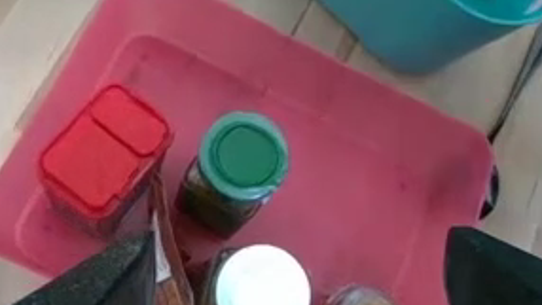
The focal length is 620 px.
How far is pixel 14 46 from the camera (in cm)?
39.3

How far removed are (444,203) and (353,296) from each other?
109mm

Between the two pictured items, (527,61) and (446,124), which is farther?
(527,61)

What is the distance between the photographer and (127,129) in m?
0.31

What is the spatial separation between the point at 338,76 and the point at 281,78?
0.137ft

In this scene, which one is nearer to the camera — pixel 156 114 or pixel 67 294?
pixel 67 294

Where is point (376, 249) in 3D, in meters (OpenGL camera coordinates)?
(0.070, -0.065, -0.416)

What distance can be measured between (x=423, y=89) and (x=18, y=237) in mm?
299

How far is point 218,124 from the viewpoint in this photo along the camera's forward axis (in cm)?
29.8

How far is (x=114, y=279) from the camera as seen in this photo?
0.08 m

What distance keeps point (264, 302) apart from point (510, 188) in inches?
9.99

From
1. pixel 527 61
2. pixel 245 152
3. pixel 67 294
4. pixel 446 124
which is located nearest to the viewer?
pixel 67 294

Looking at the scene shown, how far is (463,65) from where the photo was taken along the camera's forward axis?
0.48 metres

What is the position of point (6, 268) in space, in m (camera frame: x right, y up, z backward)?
(-0.156, -0.068, -0.356)

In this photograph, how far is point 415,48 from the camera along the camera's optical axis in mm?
404

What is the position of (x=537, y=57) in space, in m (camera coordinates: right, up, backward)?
(0.211, 0.075, -0.493)

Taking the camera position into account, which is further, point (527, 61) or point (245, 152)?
point (527, 61)

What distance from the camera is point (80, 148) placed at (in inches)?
11.94

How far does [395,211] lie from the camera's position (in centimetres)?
42.6

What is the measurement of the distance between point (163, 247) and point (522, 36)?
0.36 metres

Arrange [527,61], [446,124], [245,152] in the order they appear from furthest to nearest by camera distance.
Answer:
[527,61]
[446,124]
[245,152]

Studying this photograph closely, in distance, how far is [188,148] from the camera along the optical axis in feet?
1.32

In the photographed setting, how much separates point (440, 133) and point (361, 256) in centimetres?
9.6
